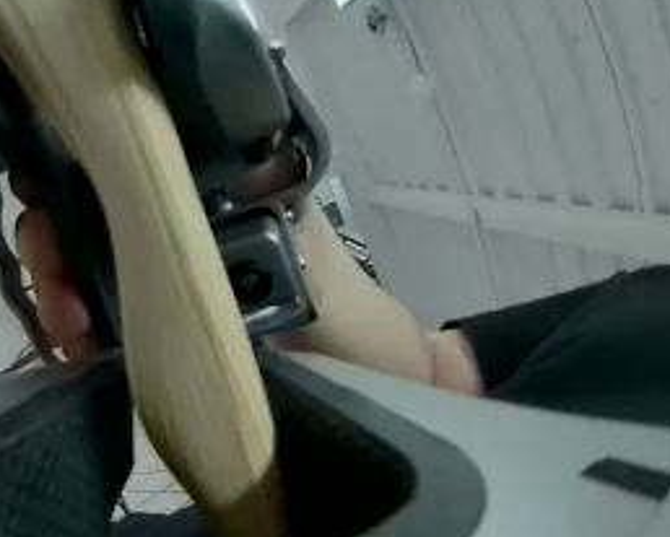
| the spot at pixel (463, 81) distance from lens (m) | 2.1 |
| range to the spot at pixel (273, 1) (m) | 2.9 |
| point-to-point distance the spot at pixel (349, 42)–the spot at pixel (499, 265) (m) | 1.8 |
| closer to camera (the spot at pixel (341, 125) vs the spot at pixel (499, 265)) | spot at pixel (499, 265) |
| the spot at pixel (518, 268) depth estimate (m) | 2.6 |
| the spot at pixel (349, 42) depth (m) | 2.6 |
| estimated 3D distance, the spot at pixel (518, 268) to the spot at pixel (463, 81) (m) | 1.2 |
